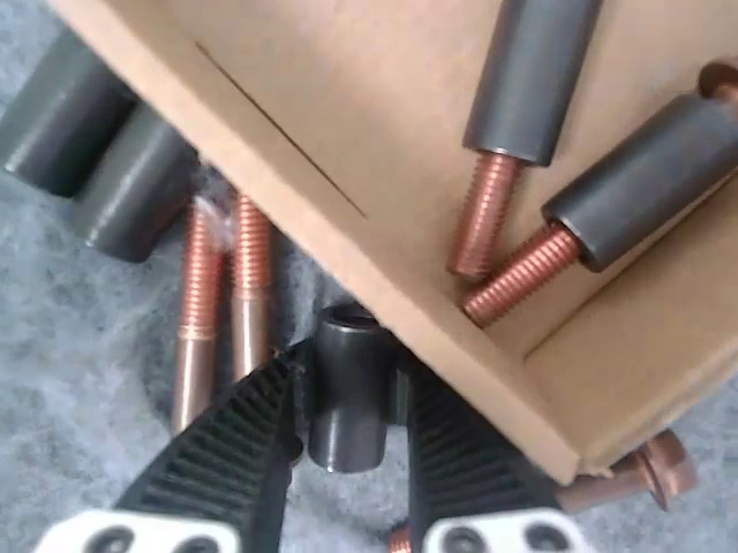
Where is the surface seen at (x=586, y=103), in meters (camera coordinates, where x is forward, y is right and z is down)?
(0.112, 0.044, -0.038)

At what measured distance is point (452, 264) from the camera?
11.0 cm

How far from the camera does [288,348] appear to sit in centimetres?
11.8

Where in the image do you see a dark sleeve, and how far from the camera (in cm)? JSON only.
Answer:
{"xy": [348, 421], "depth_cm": 11.1}

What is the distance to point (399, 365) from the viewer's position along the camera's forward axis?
11.5cm

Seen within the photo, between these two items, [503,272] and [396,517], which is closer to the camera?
[503,272]

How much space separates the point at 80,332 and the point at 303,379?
0.056 m

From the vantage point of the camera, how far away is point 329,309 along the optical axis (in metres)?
0.117

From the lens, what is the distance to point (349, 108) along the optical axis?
4.40 inches

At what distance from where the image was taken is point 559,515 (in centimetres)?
7.7

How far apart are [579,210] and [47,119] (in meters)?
0.104

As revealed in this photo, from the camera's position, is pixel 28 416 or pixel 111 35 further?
pixel 28 416

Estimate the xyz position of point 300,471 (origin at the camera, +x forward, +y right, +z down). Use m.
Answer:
(0.129, -0.020, 0.048)

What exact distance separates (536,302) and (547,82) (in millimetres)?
48

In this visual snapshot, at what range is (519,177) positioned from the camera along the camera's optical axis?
10.7 centimetres

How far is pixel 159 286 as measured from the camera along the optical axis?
12.0 cm

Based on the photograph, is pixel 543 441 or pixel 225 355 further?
pixel 225 355
